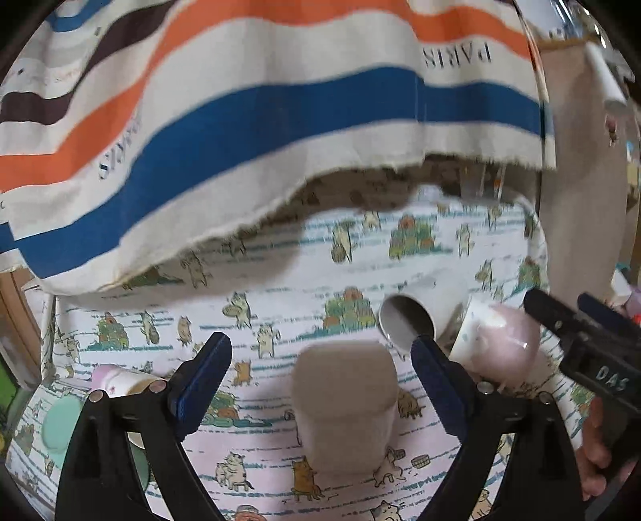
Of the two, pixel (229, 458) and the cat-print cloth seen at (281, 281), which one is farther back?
the cat-print cloth seen at (281, 281)

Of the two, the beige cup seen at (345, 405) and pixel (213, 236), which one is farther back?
pixel (213, 236)

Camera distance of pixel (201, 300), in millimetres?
309 millimetres

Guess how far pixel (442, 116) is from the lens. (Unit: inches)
11.1 inches

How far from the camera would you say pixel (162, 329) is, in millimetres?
306 millimetres

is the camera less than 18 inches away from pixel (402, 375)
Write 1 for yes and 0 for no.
1

